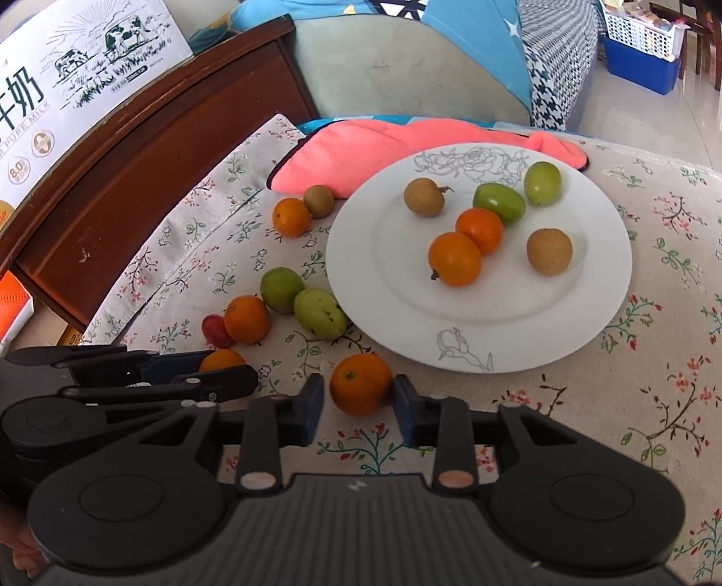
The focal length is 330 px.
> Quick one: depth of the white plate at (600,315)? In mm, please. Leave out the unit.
141
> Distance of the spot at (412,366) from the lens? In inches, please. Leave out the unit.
6.9
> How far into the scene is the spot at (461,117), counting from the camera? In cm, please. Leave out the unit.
34.7
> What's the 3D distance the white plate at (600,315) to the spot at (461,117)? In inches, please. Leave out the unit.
12.2
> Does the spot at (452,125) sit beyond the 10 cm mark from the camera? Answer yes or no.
yes
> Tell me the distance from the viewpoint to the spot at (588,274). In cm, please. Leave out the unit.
16.1
